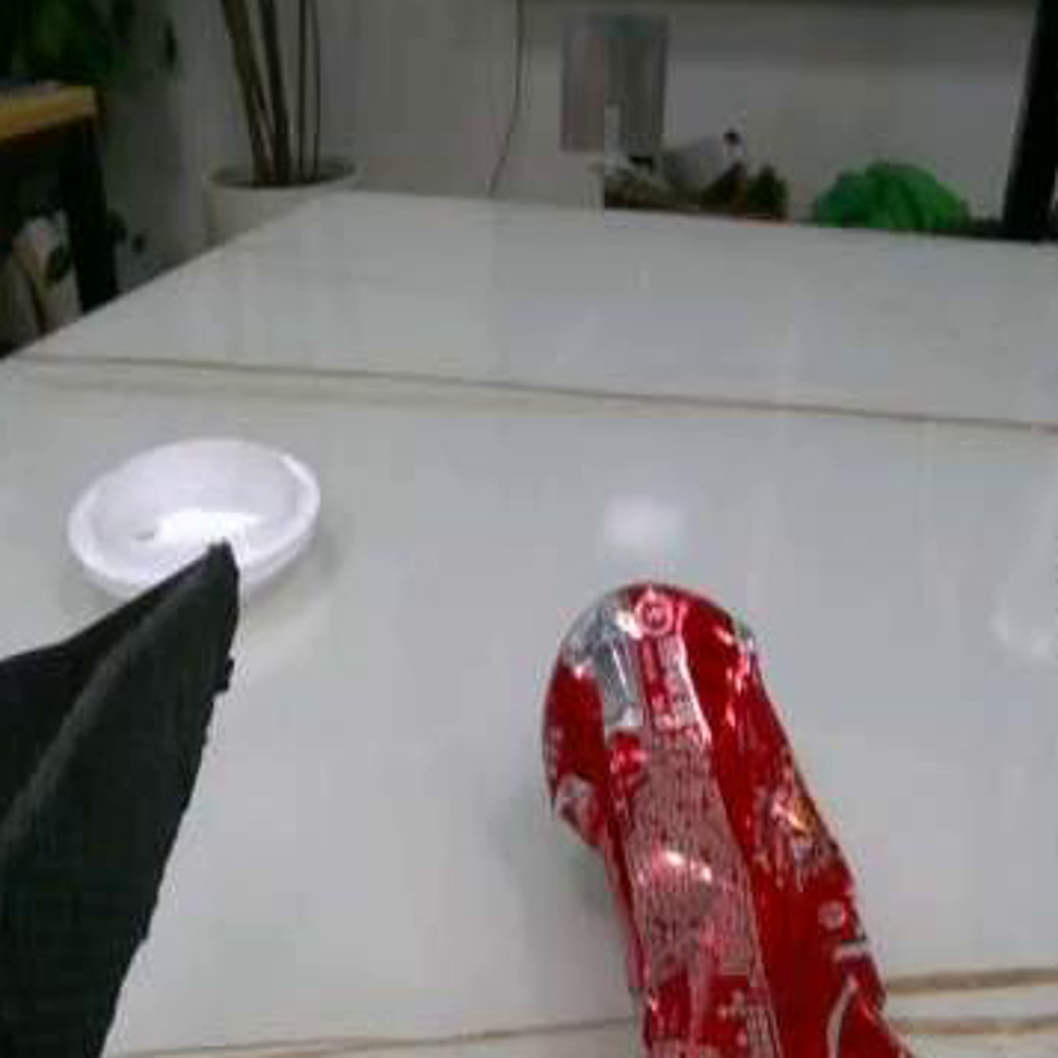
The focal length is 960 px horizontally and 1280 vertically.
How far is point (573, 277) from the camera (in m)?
0.663
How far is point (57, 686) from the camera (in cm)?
8.9
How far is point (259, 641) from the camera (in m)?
0.335
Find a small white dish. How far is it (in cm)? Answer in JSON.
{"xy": [185, 499], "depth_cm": 39.6}
